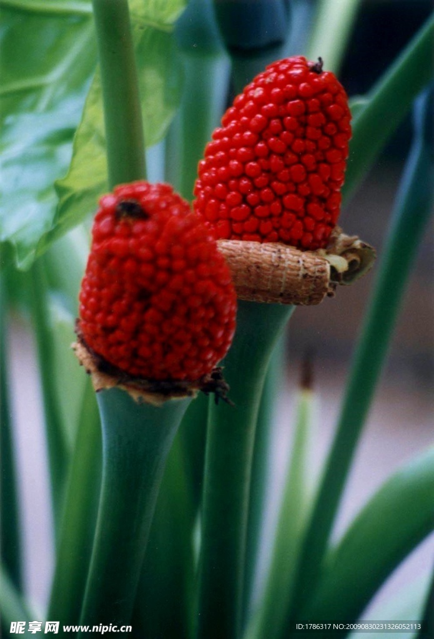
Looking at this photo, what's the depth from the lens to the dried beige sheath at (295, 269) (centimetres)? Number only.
35.3
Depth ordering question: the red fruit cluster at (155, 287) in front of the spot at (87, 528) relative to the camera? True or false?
True
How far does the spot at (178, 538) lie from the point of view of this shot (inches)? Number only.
17.9
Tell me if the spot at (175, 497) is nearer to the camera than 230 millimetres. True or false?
False
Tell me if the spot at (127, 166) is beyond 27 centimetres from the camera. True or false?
True
